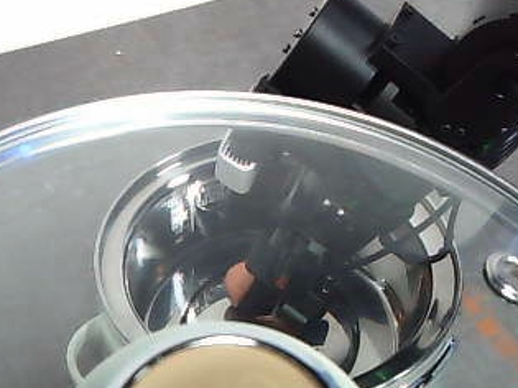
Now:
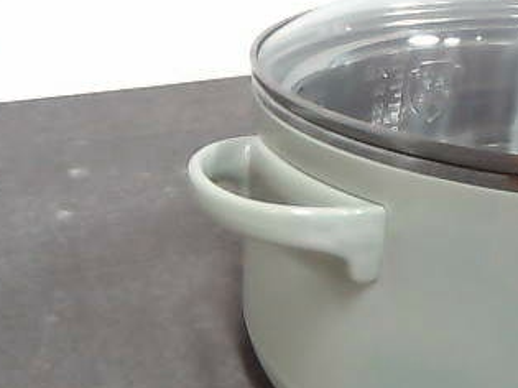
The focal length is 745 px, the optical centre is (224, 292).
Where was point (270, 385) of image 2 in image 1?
out of view
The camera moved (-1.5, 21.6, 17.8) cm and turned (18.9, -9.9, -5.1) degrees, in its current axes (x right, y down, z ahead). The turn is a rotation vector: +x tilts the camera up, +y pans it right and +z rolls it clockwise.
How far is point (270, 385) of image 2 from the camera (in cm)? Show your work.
Match in image 1: out of view, so can't triangulate
Estimated depth ≈ 32.9 cm
